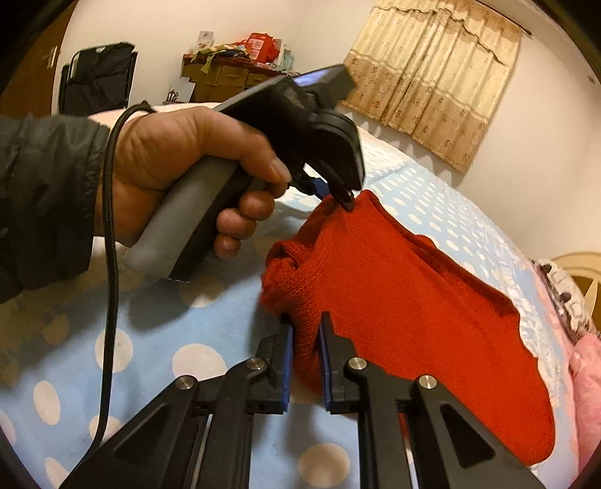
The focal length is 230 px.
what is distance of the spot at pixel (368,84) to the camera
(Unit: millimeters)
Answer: Depth: 1642 millimeters.
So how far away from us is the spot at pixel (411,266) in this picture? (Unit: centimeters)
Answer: About 22.8 centimeters from the camera.
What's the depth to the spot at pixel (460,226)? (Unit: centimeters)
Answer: 50.0 centimeters.
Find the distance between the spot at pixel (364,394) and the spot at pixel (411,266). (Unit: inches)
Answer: Estimated: 7.7 inches.
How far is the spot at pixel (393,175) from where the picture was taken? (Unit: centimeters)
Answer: About 55.8 centimeters from the camera.
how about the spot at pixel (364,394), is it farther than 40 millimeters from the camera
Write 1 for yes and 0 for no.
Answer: 1
